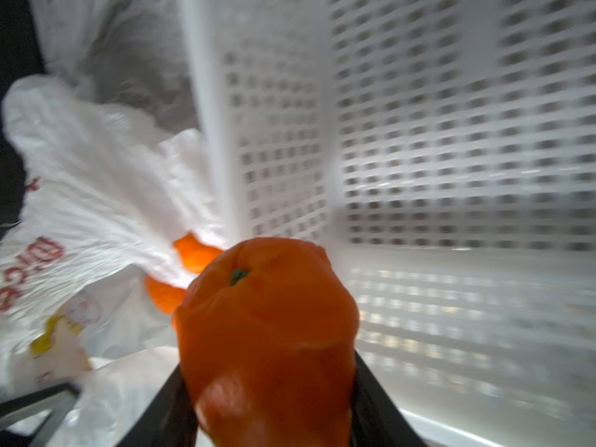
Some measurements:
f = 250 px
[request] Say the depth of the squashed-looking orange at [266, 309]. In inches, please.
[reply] The squashed-looking orange at [266, 309] sits about 2.9 inches away.
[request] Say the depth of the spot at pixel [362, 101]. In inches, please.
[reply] The spot at pixel [362, 101] sits about 7.6 inches away.
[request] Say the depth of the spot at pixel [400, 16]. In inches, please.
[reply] The spot at pixel [400, 16] sits about 6.8 inches away.
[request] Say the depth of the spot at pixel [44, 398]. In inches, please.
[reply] The spot at pixel [44, 398] sits about 6.5 inches away.
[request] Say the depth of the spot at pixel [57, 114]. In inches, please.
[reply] The spot at pixel [57, 114] sits about 6.7 inches away.
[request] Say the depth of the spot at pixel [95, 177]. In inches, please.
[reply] The spot at pixel [95, 177] sits about 6.8 inches away.
